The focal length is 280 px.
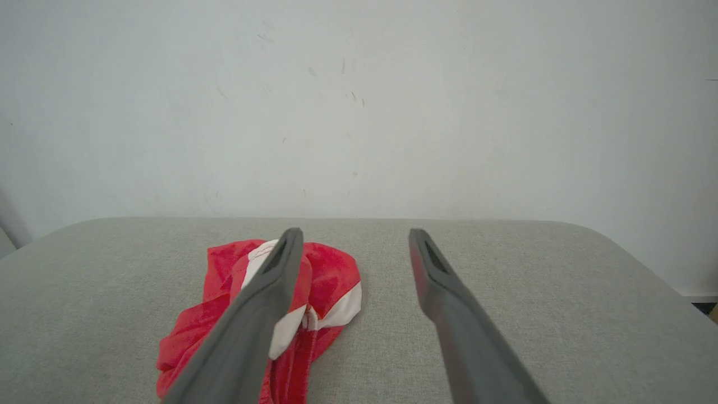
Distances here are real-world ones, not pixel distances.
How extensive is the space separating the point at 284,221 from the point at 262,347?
0.45 meters

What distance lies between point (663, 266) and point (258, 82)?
3.377 ft

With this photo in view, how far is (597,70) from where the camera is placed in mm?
477

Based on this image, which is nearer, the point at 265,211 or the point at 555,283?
the point at 555,283

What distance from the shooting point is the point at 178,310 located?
30.2 centimetres

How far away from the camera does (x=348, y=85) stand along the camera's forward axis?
0.54m

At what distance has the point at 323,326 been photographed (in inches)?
10.38

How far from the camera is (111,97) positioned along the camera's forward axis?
617mm

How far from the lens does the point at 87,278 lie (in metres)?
0.37

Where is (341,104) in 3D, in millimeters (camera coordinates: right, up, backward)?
(-31, 195, -560)

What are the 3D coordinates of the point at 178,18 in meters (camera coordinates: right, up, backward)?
(-0.348, 0.358, -0.526)

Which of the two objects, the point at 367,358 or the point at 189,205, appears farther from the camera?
the point at 189,205

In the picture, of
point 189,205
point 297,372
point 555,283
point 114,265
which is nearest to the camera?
point 297,372

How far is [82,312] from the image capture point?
1.000ft

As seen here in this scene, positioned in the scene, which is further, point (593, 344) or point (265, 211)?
point (265, 211)

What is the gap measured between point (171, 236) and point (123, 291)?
0.474 feet

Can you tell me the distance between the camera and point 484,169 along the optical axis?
583mm

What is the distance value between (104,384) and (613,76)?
0.82 metres

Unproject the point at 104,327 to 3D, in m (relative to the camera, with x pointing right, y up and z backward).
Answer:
(-0.269, -0.135, -0.285)

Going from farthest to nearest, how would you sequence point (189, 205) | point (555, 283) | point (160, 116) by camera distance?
1. point (189, 205)
2. point (160, 116)
3. point (555, 283)

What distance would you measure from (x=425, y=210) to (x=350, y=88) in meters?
0.31

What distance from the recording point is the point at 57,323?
0.959 feet

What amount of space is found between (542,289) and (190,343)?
363 mm
